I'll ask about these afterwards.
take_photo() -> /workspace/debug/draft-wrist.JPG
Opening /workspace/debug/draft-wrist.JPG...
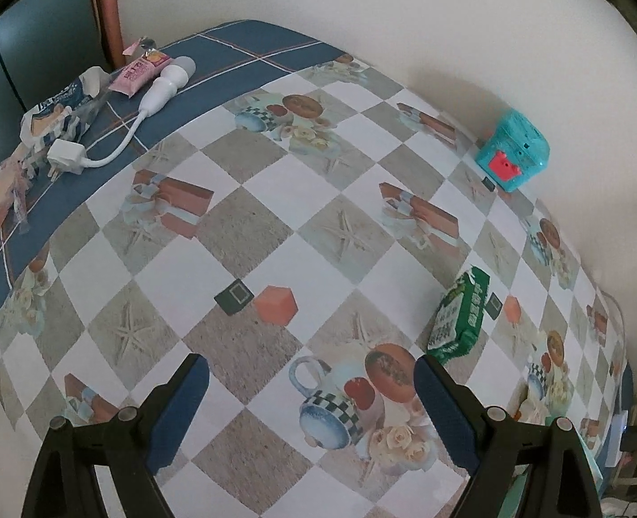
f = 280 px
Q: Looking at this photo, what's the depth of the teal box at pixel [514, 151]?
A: ~25.6 cm
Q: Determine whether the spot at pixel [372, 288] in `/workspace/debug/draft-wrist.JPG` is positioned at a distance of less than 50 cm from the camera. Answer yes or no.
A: Yes
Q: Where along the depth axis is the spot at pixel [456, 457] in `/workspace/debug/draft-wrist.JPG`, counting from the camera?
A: ~6.1 cm
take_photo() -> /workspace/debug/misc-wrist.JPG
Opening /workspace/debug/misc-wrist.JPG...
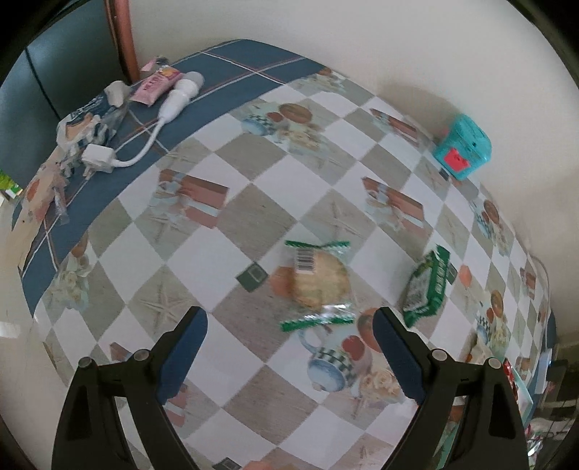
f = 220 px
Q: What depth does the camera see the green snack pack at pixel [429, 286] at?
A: ~17.4 cm
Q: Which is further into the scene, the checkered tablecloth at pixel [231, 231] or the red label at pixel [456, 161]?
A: The red label
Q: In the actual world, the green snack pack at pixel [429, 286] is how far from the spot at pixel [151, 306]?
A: ~25.8 cm
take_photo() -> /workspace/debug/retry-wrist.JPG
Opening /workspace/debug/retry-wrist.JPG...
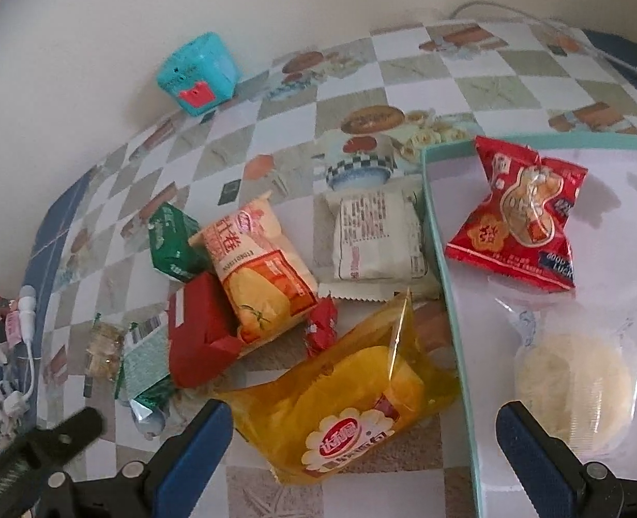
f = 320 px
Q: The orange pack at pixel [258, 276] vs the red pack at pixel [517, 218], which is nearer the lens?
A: The red pack
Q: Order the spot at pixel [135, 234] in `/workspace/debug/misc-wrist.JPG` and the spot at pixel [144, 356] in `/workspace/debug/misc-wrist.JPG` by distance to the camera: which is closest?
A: The spot at pixel [144, 356] in `/workspace/debug/misc-wrist.JPG`
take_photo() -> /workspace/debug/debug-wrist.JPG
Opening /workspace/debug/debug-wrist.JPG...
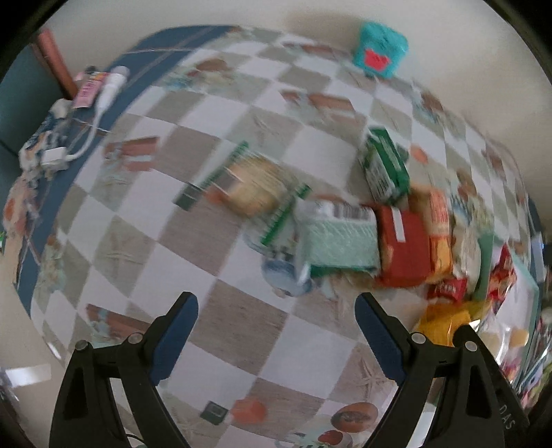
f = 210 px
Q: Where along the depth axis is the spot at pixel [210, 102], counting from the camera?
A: ~21.3 cm
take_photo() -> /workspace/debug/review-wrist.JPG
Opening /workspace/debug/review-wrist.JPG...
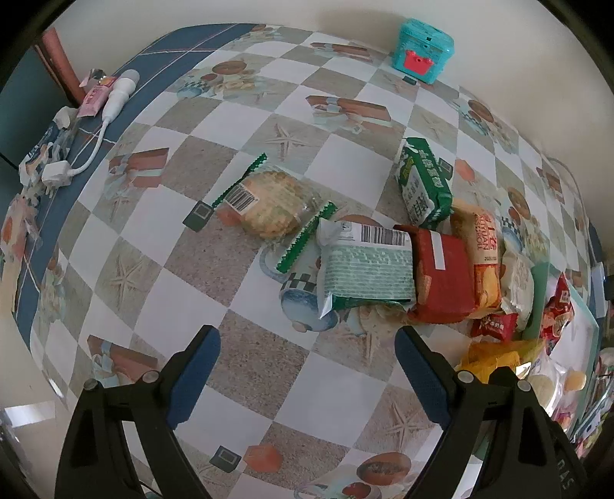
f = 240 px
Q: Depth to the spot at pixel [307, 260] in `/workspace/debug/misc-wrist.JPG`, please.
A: ~18.9 cm
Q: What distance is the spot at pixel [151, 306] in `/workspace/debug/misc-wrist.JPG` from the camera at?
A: ~17.5 cm
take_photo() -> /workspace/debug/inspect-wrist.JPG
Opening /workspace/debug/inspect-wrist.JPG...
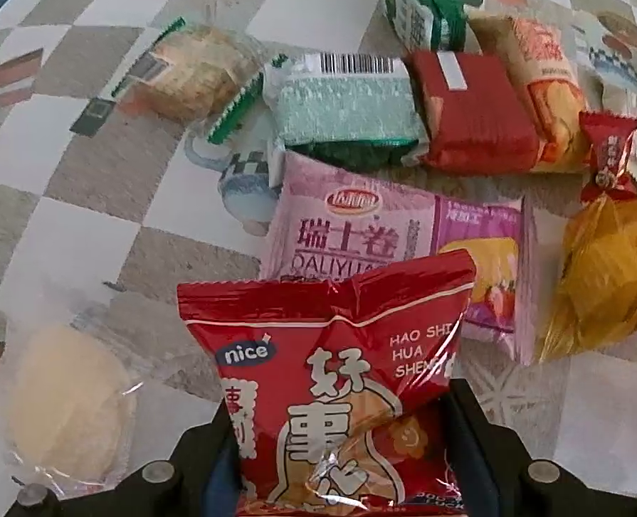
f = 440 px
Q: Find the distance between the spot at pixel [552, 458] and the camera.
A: ~14.8 cm
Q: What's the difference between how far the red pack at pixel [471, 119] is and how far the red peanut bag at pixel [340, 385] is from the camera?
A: ~6.5 cm
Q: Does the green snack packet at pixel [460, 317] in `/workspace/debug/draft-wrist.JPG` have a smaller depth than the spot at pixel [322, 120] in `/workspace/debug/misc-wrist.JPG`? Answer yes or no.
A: Yes
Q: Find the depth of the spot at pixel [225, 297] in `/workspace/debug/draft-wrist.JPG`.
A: ~19.2 cm
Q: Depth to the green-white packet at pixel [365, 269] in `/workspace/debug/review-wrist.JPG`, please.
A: ~14.7 cm
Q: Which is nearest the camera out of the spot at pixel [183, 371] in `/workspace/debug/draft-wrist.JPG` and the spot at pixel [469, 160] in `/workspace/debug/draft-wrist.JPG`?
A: The spot at pixel [183, 371] in `/workspace/debug/draft-wrist.JPG`
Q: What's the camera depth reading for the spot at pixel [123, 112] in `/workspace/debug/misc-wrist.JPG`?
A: ~23.0 cm
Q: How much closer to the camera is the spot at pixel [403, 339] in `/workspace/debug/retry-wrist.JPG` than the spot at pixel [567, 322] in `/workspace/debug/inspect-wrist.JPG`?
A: 3.1 cm
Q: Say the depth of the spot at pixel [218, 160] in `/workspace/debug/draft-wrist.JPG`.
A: ~23.9 cm
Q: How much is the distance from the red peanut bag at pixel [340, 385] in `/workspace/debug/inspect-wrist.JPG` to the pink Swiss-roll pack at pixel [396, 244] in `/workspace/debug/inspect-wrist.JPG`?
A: ~6.2 cm
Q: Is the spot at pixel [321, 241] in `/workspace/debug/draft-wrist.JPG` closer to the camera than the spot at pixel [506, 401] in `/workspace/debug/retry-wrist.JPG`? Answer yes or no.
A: No
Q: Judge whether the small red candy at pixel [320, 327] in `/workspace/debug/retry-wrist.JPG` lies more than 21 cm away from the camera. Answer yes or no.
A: No
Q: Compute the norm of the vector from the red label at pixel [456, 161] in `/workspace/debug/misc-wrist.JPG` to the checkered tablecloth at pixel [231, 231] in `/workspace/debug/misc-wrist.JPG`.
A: ~35.2 cm
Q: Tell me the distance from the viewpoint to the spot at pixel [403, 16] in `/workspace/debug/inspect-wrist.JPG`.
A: ~20.3 cm
